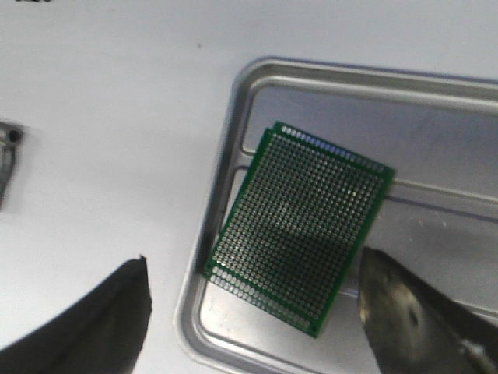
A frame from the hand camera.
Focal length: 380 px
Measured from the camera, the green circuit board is 7 inches away.
